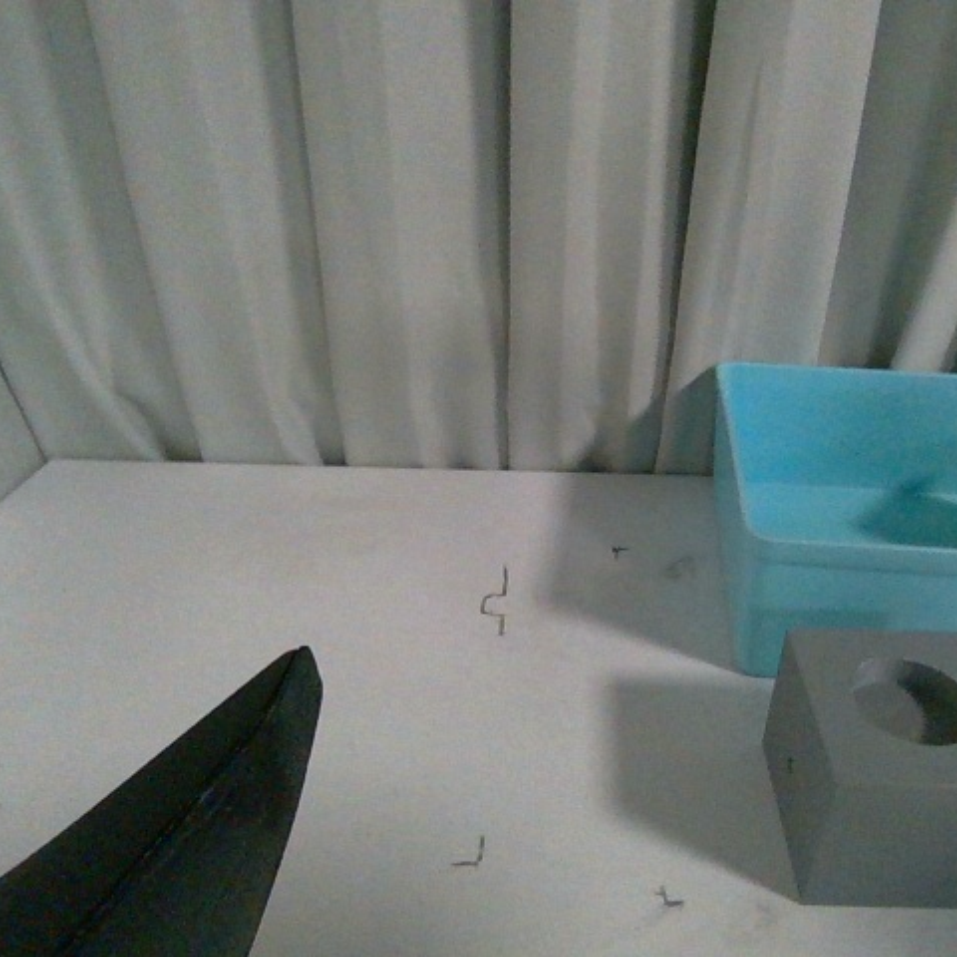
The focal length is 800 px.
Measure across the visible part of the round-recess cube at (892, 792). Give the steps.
Actual size ≈ 11.7 cm
Edge pixels: (892, 633), (892, 906)
Size in pixels = 906 - 633 = 273 px
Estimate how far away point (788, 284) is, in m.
0.56
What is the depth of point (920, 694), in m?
0.36
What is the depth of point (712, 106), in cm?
49.0
